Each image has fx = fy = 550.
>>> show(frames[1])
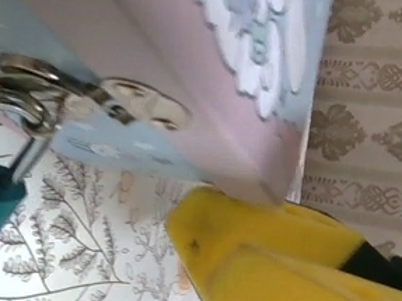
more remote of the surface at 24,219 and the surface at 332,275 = surface at 24,219
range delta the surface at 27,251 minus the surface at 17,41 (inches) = 3.4
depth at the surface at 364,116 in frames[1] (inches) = 26.2
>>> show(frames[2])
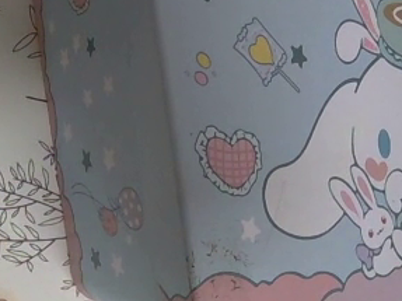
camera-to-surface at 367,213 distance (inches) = 6.1
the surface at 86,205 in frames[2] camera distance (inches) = 6.5
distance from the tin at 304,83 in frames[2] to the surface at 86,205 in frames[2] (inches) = 2.9
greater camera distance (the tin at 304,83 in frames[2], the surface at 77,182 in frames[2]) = surface at 77,182 in frames[2]
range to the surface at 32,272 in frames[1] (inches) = 6.9
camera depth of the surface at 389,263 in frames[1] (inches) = 7.2
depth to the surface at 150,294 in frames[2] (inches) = 5.4
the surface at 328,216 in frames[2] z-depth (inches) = 5.8
